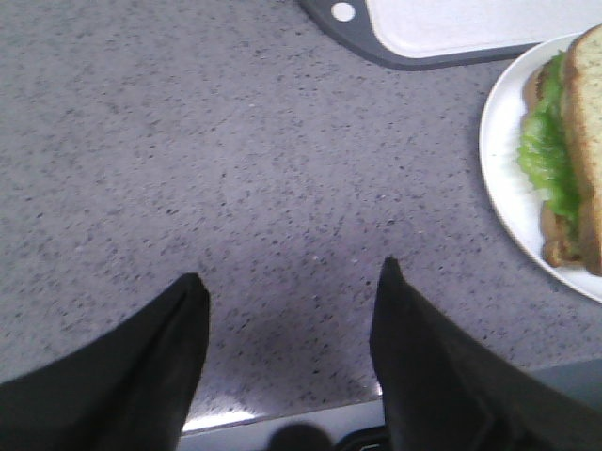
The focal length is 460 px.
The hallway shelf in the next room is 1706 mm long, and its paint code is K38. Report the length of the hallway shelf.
The hallway shelf is 1706 mm long.

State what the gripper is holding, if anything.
Nothing

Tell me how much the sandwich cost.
Can't tell from the photo

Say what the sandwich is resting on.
The sandwich is on a white plate.

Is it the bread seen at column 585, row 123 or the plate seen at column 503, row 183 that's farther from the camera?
plate

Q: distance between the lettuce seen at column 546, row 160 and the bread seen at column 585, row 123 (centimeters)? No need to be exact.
3

